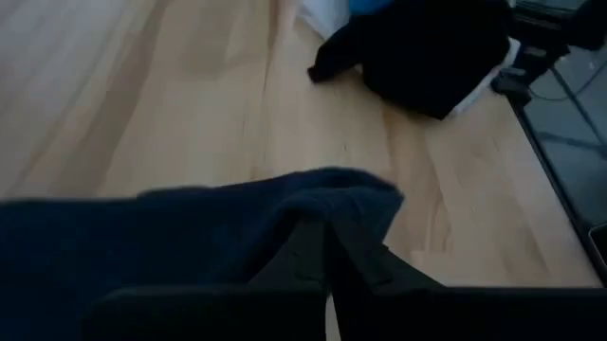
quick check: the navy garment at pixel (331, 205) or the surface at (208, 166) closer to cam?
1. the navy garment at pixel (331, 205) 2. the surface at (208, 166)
1.

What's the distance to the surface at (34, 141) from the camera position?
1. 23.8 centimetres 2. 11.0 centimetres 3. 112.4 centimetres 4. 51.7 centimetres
1.

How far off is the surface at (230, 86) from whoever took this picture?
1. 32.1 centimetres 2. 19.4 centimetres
1.

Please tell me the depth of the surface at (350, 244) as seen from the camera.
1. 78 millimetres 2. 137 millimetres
1.

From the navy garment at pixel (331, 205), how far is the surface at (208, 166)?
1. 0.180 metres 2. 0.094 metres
1.

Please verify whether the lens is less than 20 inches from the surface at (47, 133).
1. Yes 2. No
1.

